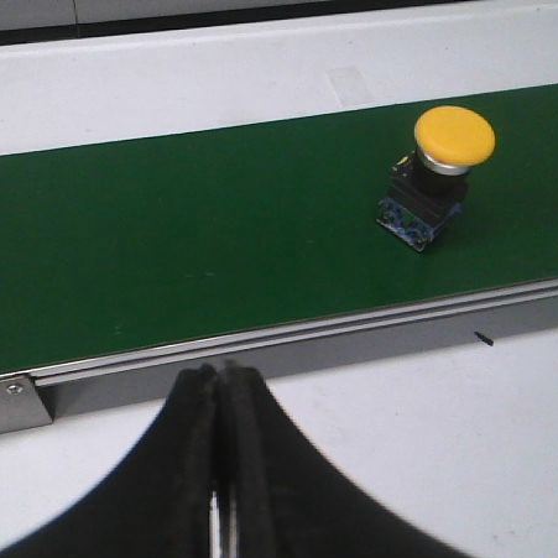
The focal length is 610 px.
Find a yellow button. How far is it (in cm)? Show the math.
Pixel: (452, 135)
Edges: (415, 135), (494, 135)
Size in pixels = 494 - 415 = 79 px
True size: about 3.7 cm
Distance = focal length * true size / size in pixels = 610 * 3.7 / 79 = 28.6 cm
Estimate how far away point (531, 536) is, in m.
0.334
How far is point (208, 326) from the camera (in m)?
0.319
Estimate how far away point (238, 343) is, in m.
0.327
